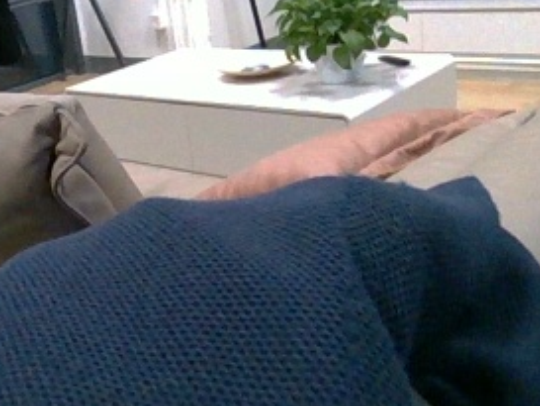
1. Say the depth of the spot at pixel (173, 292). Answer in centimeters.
7.4 cm
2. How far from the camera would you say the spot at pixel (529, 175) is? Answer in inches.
34.1 in
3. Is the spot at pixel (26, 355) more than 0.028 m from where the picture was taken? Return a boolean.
true
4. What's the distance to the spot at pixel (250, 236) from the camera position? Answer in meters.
0.082 m
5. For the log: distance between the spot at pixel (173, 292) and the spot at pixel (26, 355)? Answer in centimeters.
1.5 cm
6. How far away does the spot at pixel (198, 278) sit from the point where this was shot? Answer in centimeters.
7.5 cm
